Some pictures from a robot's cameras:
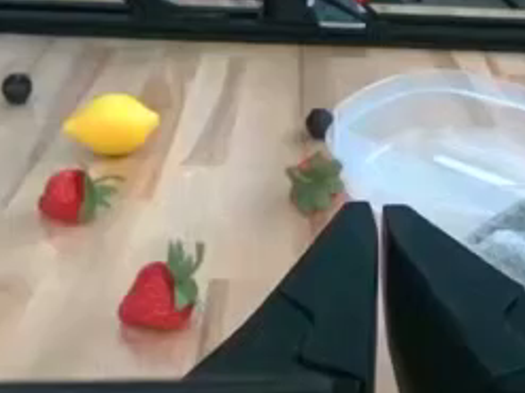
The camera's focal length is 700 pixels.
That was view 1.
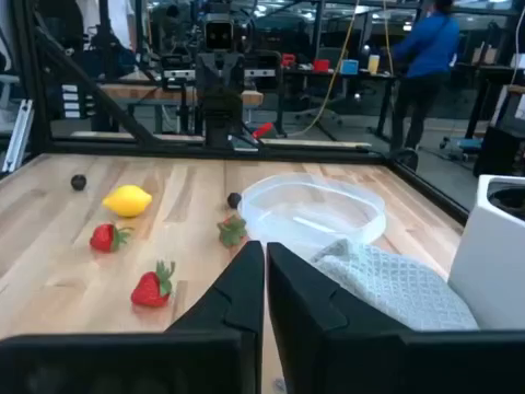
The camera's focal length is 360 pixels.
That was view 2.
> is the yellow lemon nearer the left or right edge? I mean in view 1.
left
